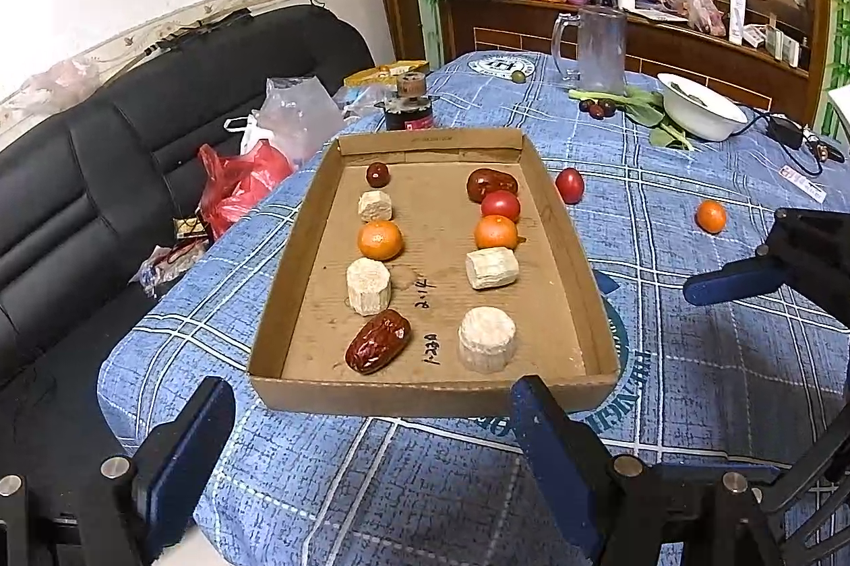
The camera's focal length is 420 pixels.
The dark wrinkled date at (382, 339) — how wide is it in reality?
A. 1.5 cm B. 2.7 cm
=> B
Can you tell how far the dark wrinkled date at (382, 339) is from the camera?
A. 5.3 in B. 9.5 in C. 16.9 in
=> B
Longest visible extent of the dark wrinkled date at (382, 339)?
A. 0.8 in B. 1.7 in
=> B
